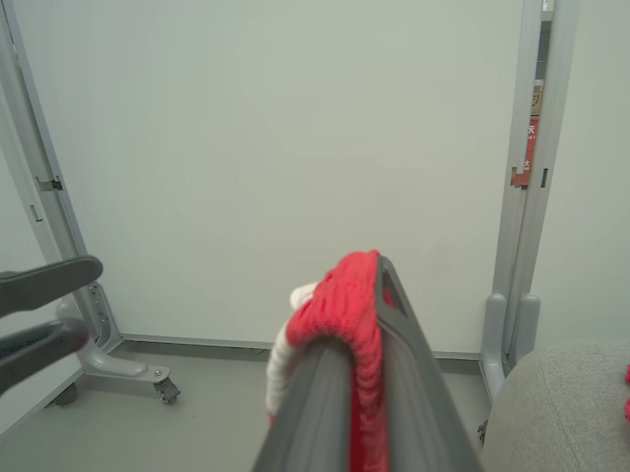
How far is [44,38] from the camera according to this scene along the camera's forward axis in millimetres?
698

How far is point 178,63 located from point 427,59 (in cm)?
45.6

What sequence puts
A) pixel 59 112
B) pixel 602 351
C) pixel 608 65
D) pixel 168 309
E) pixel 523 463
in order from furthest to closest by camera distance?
pixel 168 309, pixel 59 112, pixel 608 65, pixel 602 351, pixel 523 463

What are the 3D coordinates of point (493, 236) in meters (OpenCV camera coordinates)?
(0.349, 0.002, 0.624)

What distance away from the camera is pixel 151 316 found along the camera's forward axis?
90.0 cm

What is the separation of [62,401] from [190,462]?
15.45 inches

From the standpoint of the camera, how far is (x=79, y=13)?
66.3cm

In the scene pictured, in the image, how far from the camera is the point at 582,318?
0.630 m

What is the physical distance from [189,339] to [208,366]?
8.6 cm

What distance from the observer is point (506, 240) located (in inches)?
24.46

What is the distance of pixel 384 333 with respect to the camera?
7.6 centimetres

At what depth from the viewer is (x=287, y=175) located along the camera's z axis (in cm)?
68.2

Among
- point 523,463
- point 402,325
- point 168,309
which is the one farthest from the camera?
point 168,309

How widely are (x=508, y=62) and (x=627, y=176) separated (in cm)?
29.6

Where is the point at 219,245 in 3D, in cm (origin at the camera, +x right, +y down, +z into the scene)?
(-20.9, 2.2, 77.6)

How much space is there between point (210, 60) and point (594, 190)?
2.432 ft

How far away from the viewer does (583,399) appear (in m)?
0.294

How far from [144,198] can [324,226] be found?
405 mm

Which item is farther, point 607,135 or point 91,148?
point 91,148

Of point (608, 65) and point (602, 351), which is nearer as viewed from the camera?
point (602, 351)

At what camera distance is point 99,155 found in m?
0.766

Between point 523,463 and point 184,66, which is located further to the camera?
point 184,66

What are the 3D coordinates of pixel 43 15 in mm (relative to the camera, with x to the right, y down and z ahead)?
(-526, -429, 681)
